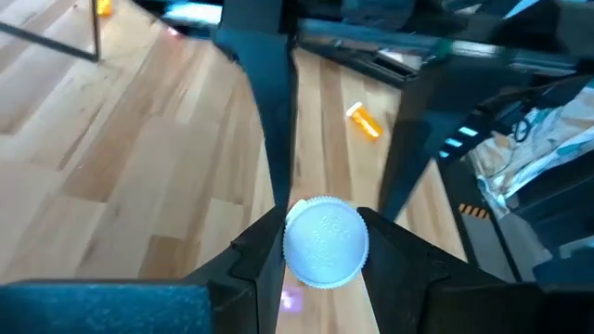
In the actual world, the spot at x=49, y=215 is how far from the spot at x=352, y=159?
34.3 cm
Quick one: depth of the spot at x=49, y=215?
24.1 cm
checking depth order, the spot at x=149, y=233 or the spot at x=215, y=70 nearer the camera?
the spot at x=149, y=233
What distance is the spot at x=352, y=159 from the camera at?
43.4 cm
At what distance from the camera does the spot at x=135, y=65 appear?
36.3 cm
